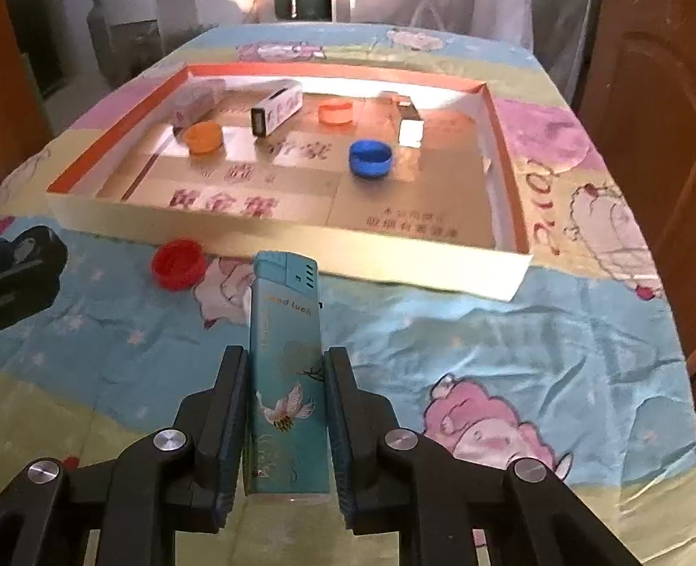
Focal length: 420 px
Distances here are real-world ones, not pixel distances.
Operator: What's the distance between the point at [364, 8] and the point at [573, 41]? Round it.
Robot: 110 centimetres
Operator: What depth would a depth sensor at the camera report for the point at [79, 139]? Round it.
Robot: 33 centimetres
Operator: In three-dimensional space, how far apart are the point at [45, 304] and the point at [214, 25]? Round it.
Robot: 208 centimetres
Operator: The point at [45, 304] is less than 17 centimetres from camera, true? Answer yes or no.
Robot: Yes
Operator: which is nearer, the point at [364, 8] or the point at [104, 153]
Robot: The point at [104, 153]
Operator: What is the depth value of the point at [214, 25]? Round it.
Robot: 170 centimetres
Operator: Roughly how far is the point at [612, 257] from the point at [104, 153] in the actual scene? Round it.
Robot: 38 centimetres
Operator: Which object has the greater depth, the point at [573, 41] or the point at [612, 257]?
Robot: The point at [573, 41]
